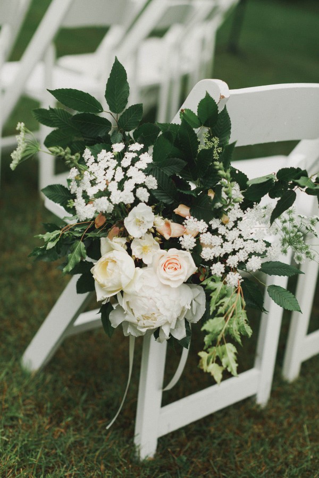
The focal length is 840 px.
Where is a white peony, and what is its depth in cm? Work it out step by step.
Pixel: (153, 307)
Edge pixels: (114, 306), (195, 307)
Size in the image = √((195 − 114)² + (307 − 306)²) = 81 px
True size ≈ 13.0 cm
Depth = focal length × true size ÷ size in the image = 840 × 13.0 ÷ 81 = 134.8 cm
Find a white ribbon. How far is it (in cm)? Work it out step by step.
Pixel: (128, 380)
Edge pixels: (109, 427), (134, 337)
Size in the image = √((134 − 109)² + (427 − 337)²) = 93 px
True size ≈ 17.5 cm
Depth = focal length × true size ÷ size in the image = 840 × 17.5 ÷ 93 = 158.1 cm
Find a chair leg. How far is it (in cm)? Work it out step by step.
Pixel: (150, 397)
Edge pixels: (143, 458), (152, 335)
Size in the image = √((152 − 143)² + (458 − 335)²) = 123 px
True size ≈ 24.6 cm
Depth = focal length × true size ÷ size in the image = 840 × 24.6 ÷ 123 = 168.0 cm
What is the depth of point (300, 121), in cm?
153.5
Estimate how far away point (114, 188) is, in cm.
132.4
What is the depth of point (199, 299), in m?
1.376
